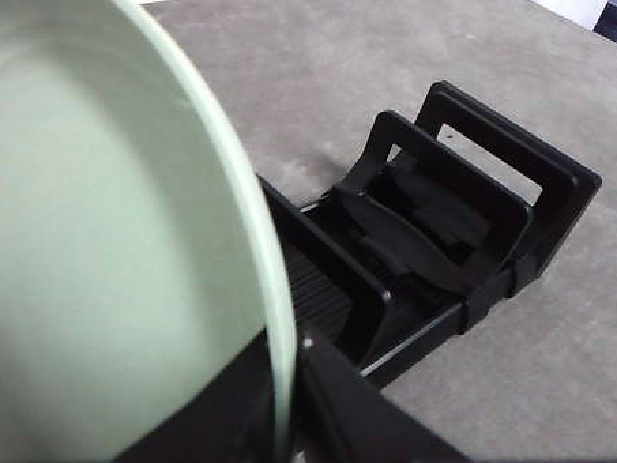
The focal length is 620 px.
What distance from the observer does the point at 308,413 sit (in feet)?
0.341

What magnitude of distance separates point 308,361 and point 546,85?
0.596 metres

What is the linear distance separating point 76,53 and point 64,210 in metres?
0.043

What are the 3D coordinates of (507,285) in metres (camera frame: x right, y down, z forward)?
(0.118, 0.032, 0.374)

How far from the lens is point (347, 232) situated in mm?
383

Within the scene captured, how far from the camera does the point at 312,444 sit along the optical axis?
0.101 meters

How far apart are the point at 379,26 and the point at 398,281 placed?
15.40 inches

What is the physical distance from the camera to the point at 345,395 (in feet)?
0.322

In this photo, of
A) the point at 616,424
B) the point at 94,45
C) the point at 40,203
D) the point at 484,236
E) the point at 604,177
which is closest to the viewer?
the point at 94,45

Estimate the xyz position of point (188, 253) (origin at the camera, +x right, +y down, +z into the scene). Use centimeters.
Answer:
(-2.9, 0.5, 14.9)

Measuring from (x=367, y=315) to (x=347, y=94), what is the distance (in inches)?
12.32

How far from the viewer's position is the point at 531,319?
375mm

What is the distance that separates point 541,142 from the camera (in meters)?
0.371

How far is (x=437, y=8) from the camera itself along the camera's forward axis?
0.730m

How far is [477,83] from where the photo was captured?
0.602m

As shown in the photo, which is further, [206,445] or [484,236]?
[484,236]

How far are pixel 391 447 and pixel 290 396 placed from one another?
0.030 meters

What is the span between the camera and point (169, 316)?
0.506 ft

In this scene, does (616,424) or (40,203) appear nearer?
(40,203)

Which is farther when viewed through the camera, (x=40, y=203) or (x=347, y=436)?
(x=40, y=203)

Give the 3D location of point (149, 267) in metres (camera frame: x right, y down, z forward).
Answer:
(-0.041, 0.009, 0.156)

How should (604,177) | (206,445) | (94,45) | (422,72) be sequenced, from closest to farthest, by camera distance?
(206,445) < (94,45) < (604,177) < (422,72)

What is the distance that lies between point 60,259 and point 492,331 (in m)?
0.263
